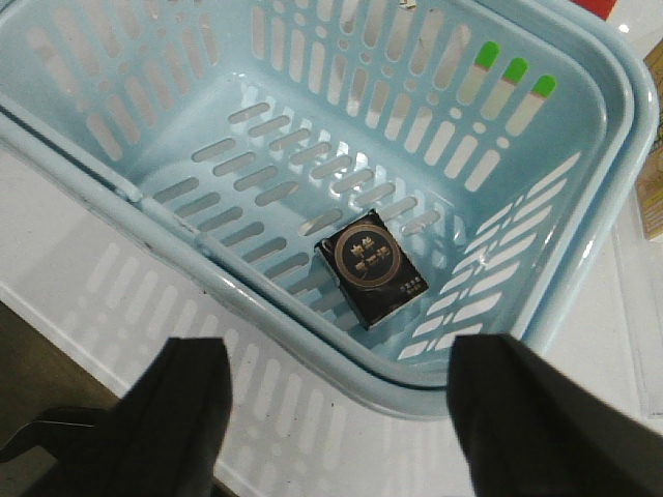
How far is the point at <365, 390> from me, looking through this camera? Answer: I'd estimate 19.5 centimeters.
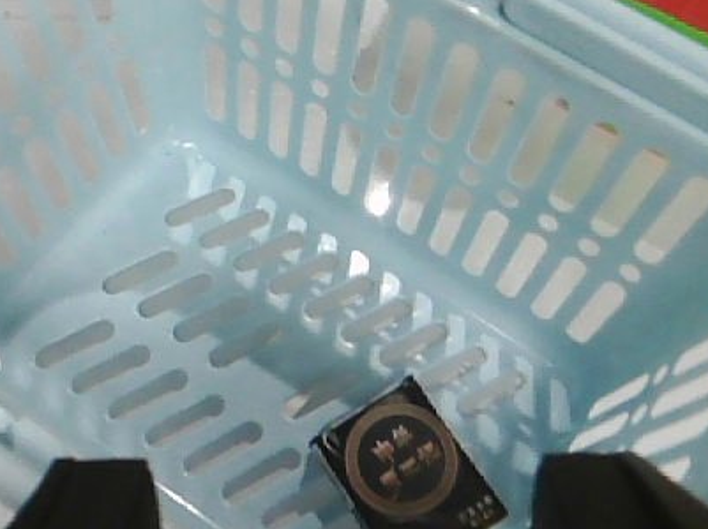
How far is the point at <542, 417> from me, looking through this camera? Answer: I'd estimate 41.4 centimeters.
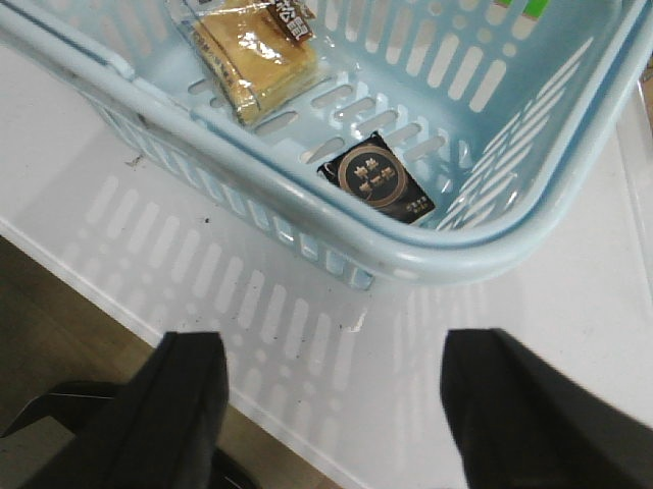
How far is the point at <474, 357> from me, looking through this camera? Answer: I'd estimate 10.1 centimeters.
